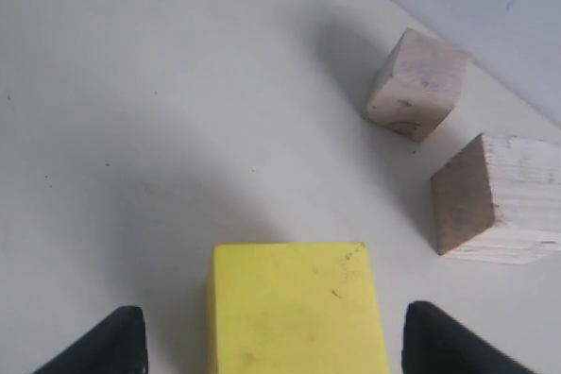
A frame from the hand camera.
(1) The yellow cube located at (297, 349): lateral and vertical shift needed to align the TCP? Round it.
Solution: Roughly 1 centimetre right and 3 centimetres down.
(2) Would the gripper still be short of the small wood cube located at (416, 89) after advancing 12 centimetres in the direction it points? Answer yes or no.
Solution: yes
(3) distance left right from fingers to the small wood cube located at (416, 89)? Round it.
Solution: For the small wood cube located at (416, 89): 8 centimetres right.
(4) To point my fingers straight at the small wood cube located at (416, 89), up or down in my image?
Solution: Up, in the image.
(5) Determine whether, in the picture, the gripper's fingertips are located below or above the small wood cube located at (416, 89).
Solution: The gripper's fingertips appear below the small wood cube located at (416, 89) in the picture.
